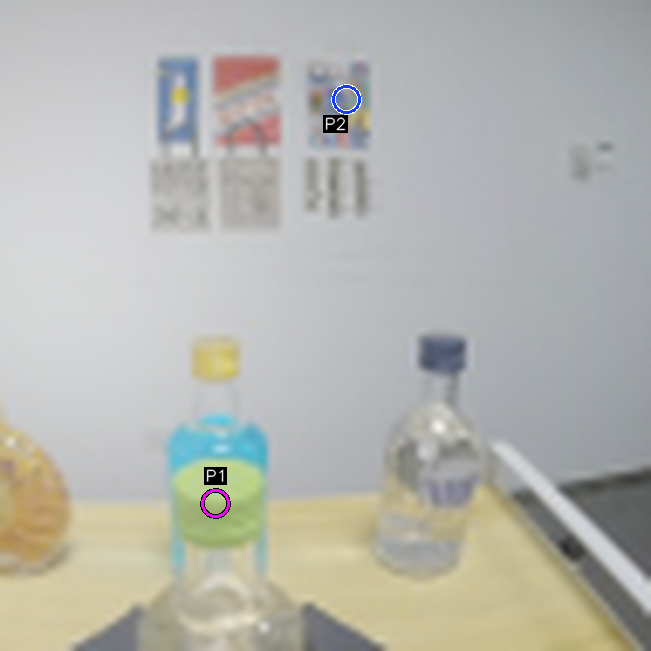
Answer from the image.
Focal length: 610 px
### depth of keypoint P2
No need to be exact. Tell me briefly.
Close to 186 centimeters.

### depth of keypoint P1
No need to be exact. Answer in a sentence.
I'd say 11 centimeters.

